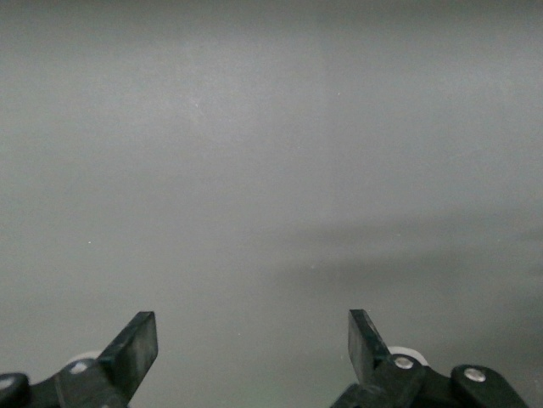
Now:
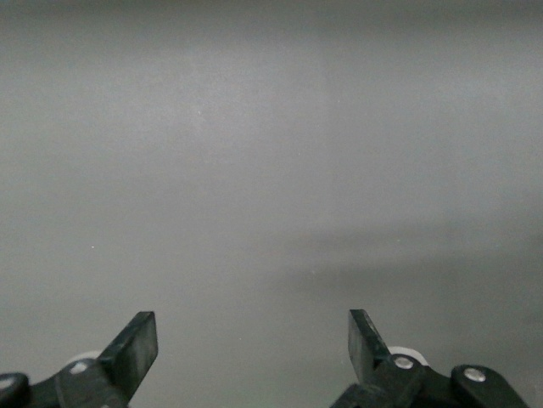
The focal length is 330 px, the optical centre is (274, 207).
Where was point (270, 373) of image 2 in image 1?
[269, 368]
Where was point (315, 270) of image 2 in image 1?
[314, 265]
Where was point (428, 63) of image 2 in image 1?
[430, 54]
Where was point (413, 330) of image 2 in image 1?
[413, 325]
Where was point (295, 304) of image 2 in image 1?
[294, 300]
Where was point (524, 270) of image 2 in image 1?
[525, 265]
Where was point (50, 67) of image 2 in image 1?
[43, 59]
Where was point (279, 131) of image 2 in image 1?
[278, 124]
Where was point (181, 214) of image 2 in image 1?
[178, 209]
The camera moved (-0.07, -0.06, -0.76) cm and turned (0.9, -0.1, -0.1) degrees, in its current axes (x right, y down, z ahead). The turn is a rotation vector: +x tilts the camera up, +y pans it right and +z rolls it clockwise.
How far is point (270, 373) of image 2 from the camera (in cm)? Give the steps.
Same point in image 1: (269, 368)
Lens distortion: small
Corrected for the turn = (269, 368) rotated by (-0.9, 0.1, 0.1) degrees = (269, 374)
Parallax in x = 269 - 270 = -1 px, too small to triangulate
Depth ~ 61.3 cm
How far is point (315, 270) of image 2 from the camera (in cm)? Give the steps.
Same point in image 1: (314, 265)
Lens distortion: small
Corrected for the turn = (314, 265) rotated by (-0.9, 0.1, 0.1) degrees = (315, 270)
Parallax in x = 315 - 315 = 0 px, too small to triangulate
Depth ~ 58.1 cm
